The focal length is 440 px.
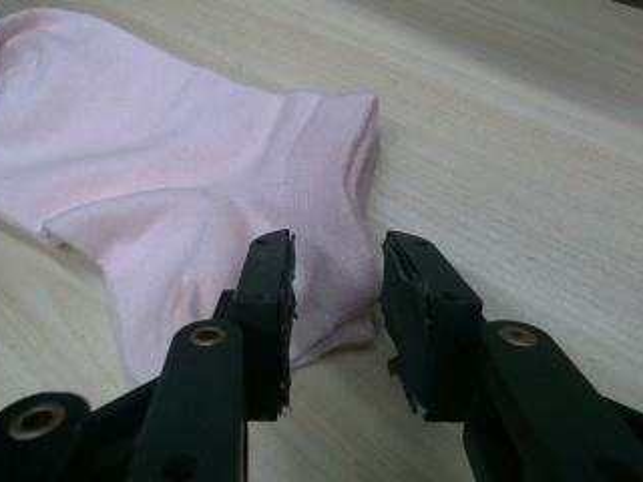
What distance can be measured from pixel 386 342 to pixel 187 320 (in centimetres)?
5.3

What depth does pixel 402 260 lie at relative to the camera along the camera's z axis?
0.09 metres

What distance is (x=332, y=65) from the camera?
15.4cm

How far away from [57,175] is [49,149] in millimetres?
14

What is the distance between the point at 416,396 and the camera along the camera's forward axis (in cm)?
7.5

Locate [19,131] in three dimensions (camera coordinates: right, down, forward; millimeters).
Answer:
(-105, -38, 146)

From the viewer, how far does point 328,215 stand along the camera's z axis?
0.339 feet

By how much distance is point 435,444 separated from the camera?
108 mm

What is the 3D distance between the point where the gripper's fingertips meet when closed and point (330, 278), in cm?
1.3

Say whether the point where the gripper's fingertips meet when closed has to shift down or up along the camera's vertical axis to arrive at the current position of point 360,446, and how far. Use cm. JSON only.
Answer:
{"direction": "down", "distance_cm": 4.3}

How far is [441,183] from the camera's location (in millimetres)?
133

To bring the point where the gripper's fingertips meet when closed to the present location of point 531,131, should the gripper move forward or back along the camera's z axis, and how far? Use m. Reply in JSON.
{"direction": "forward", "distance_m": 0.023}

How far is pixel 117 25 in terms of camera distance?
0.576ft

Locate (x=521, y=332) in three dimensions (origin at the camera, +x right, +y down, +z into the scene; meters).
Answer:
(0.031, 0.014, 0.068)

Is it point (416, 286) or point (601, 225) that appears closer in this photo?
point (416, 286)

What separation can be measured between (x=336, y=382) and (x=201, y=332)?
2.29 inches

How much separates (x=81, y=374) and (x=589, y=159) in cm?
16.1

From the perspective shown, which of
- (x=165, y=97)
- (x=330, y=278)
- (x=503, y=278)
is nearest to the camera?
(x=330, y=278)

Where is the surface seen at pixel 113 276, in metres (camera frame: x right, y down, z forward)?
(-0.061, 0.010, 0.124)

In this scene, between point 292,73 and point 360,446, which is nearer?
point 360,446

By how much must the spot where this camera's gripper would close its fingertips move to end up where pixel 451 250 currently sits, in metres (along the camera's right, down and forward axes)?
(0.033, -0.006, 0.012)

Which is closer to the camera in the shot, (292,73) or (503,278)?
(503,278)

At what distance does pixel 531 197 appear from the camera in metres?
0.13

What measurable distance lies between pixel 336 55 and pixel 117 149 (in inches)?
3.25

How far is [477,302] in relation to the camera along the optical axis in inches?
2.75

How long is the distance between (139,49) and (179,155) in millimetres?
50

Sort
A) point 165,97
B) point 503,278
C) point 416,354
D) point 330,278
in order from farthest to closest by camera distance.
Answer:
point 165,97 → point 503,278 → point 330,278 → point 416,354
